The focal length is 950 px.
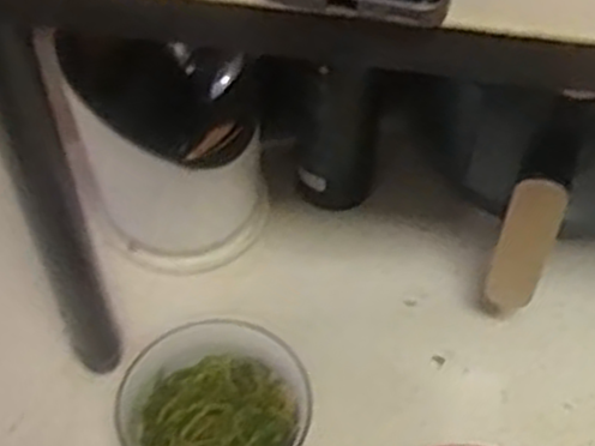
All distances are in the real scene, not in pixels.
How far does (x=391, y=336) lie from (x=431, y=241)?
95mm

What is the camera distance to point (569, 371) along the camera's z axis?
0.640m

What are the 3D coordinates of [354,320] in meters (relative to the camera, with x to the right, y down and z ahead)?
(0.039, 0.067, 0.649)

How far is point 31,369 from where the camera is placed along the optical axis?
0.634 metres

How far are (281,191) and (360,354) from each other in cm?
14.4

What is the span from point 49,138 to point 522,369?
1.141ft

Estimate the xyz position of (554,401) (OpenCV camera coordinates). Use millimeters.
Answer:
(173, 120, 627)

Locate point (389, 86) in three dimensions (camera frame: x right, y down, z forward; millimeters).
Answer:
(64, -94, 652)

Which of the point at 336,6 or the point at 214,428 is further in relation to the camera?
the point at 214,428

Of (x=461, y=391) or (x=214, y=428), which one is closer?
(x=214, y=428)

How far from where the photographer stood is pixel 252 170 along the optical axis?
66.4cm

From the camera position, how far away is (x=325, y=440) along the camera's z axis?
1.988 ft

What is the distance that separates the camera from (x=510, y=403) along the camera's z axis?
2.046 ft

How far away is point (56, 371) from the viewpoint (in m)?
0.632

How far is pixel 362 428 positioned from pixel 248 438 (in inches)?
3.27

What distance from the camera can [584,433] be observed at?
0.612 m

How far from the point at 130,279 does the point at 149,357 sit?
4.61 inches

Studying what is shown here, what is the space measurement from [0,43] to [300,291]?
0.994ft

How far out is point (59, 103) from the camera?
0.583 m

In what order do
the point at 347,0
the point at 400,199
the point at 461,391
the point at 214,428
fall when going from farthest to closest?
the point at 400,199 > the point at 461,391 > the point at 214,428 > the point at 347,0

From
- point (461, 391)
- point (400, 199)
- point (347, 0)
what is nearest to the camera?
point (347, 0)

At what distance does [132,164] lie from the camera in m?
0.619
